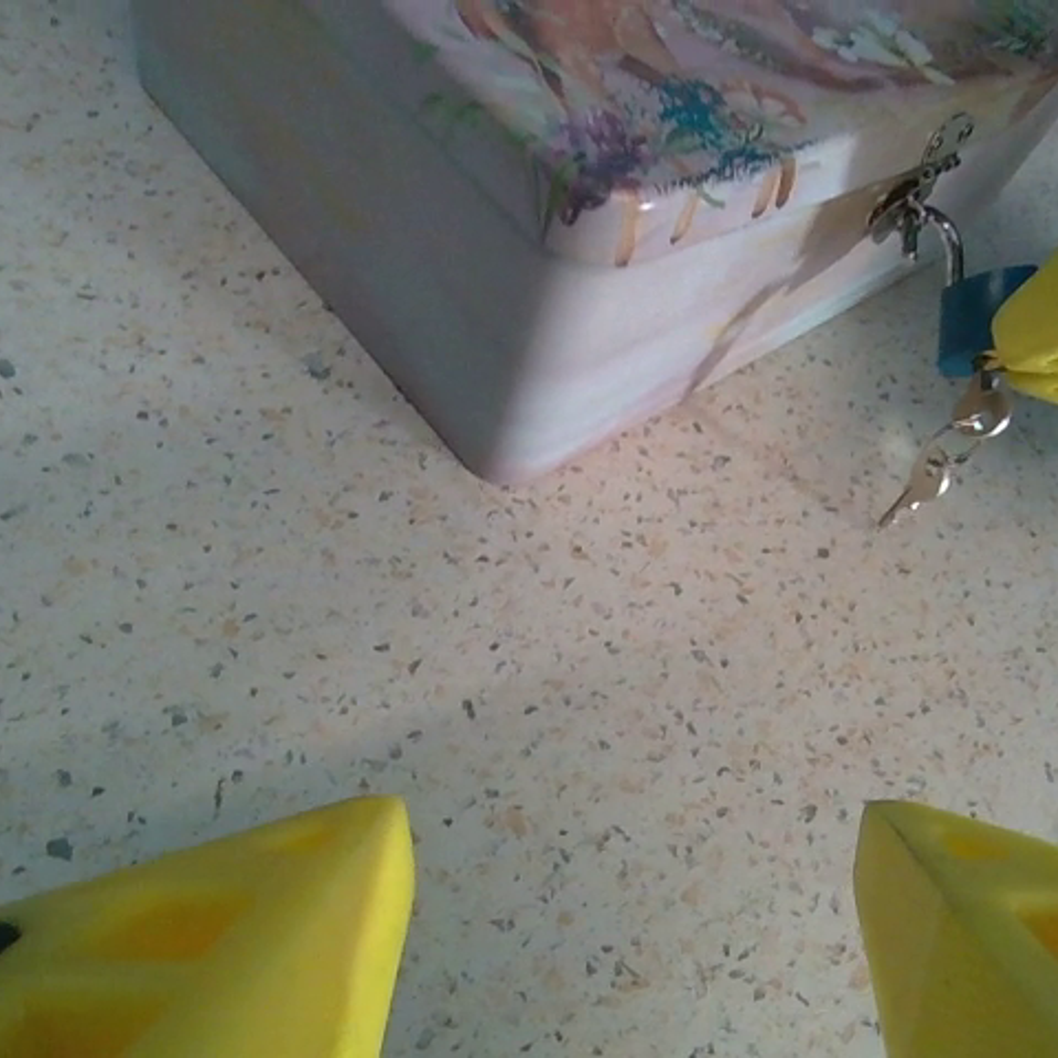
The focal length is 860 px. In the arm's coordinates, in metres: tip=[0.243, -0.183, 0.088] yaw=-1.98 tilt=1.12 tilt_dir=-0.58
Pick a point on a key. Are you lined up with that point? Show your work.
Key: pixel (926, 483)
Going straight down, the gripper lands at: (492, 955)
Offset right in the picture ≈ 0.103 m
Offset up in the picture ≈ 0.119 m
Picture right, in the arm's axes = (cos(yaw), sin(yaw)) = (cos(-1.98), sin(-1.98)) = (-0.398, -0.917)
Picture up, in the arm's axes = (-sin(yaw), cos(yaw)) = (0.917, -0.398)
Move = offset right * picture right + offset up * picture up = 0.103 * (-0.398, -0.917) + 0.119 * (0.917, -0.398) = (0.068, -0.142) m
Target = tip + move = (0.243, -0.183) + (0.068, -0.142) = (0.311, -0.325) m
Distance to move = sqrt(0.068^2 + (-0.142)^2) = 0.157 m
Lined up (within 0.02 m)? 0.157 >= 0.02, so no
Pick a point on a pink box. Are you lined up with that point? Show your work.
Pink box: pixel (565, 208)
Going straight down, the gripper lands at: (492, 955)
Offset right in the picture ≈ -0.014 m (measured in the arm's xy plane; from this camera angle, the point appears right of the landing spot)
Offset up in the picture ≈ 0.096 m
Picture right, in the arm's axes = (cos(yaw), sin(yaw)) = (cos(-1.98), sin(-1.98)) = (-0.398, -0.917)
Picture up, in the arm's axes = (-sin(yaw), cos(yaw)) = (0.917, -0.398)
Move = offset right * picture right + offset up * picture up = -0.014 * (-0.398, -0.917) + 0.096 * (0.917, -0.398) = (0.094, -0.025) m
Target = tip + move = (0.243, -0.183) + (0.094, -0.025) = (0.337, -0.208) m
Distance to move = sqrt(0.094^2 + (-0.025)^2) = 0.097 m
Lined up (within 0.02 m)? 0.097 >= 0.02, so no
